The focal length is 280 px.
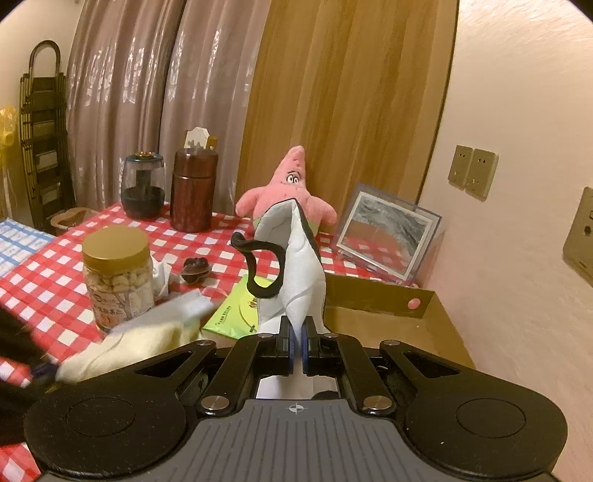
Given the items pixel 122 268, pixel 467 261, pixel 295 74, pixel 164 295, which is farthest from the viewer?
pixel 295 74

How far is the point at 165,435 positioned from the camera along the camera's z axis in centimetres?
4.6

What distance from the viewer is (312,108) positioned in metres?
0.65

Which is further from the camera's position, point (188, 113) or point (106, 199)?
point (106, 199)

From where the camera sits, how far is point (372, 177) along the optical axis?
0.71 metres

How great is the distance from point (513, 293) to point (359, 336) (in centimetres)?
25.2

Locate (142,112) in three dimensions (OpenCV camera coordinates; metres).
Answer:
(-0.981, -0.917, 1.394)

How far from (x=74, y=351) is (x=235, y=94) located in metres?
1.56

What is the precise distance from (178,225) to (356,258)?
446 mm

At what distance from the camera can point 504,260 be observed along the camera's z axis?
1.103 ft

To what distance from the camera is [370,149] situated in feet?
2.23

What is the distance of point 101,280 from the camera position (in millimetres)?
270

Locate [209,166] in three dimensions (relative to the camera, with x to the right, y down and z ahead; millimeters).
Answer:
(-207, -211, 609)

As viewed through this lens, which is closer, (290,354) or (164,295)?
(290,354)

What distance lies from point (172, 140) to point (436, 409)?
1.85m

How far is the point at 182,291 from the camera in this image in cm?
44.9

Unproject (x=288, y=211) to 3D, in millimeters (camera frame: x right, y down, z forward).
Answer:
(-6, -30, 183)

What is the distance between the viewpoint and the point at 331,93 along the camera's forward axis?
0.62 metres

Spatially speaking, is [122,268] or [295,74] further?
[295,74]

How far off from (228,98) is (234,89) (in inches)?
2.80

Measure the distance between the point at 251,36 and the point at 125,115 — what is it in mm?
976

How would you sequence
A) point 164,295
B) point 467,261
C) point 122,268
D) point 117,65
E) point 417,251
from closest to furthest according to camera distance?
point 122,268 < point 164,295 < point 467,261 < point 417,251 < point 117,65

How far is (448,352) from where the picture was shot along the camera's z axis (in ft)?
1.22
